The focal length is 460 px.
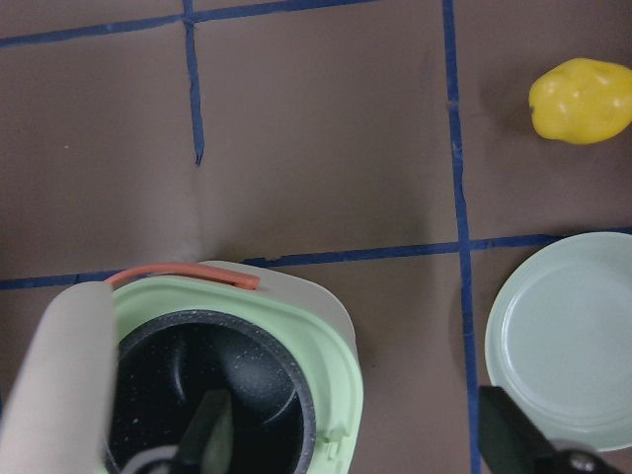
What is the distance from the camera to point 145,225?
0.452m

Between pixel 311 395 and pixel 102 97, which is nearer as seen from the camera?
pixel 311 395

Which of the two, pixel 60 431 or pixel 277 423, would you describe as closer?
pixel 60 431

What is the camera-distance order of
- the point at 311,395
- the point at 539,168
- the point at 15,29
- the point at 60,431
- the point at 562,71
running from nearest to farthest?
1. the point at 60,431
2. the point at 311,395
3. the point at 562,71
4. the point at 539,168
5. the point at 15,29

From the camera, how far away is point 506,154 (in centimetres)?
42.3

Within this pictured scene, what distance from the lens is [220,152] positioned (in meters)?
0.442

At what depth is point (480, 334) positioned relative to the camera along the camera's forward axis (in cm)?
43.5

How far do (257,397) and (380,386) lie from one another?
12.6 centimetres

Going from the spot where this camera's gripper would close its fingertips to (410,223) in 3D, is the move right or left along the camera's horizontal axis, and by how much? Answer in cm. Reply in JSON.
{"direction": "right", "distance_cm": 7.3}

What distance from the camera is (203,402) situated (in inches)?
5.42

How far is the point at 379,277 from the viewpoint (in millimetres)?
439

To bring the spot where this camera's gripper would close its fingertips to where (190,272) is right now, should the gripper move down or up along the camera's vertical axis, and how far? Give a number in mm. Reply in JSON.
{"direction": "up", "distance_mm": 35}

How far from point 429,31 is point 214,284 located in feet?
1.000

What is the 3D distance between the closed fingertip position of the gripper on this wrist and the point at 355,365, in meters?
0.124

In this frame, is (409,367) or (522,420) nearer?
(522,420)

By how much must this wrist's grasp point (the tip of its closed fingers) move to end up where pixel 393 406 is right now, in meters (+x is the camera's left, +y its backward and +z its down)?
(-0.059, -0.286, 0.109)

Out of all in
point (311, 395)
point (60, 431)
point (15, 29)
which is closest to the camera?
point (60, 431)

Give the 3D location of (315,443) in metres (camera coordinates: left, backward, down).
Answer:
(0.004, -0.267, 0.123)

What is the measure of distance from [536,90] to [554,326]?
21.3cm

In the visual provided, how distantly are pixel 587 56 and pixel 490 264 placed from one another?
20.7 cm

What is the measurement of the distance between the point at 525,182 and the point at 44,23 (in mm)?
490

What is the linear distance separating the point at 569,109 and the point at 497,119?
6.3 cm

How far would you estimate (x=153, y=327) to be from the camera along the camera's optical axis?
11.07 inches

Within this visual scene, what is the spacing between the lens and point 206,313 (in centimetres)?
27.6

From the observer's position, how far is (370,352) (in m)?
0.444

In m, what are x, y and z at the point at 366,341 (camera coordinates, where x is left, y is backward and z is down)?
(-0.044, -0.444, 0.104)

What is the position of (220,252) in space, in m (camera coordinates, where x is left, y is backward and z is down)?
(0.100, -0.449, 0.018)
